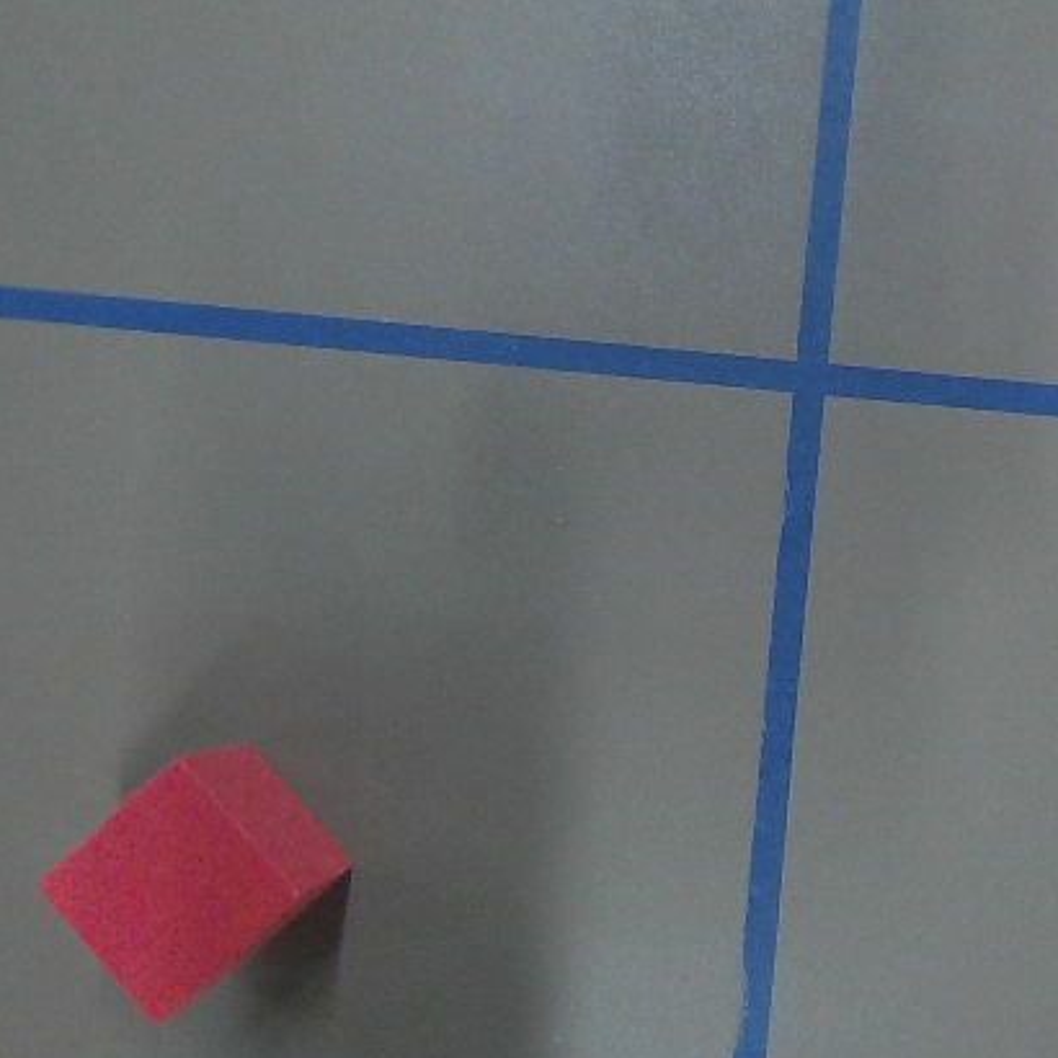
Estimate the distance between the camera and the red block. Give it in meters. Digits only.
0.310
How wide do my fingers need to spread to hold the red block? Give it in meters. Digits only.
0.066
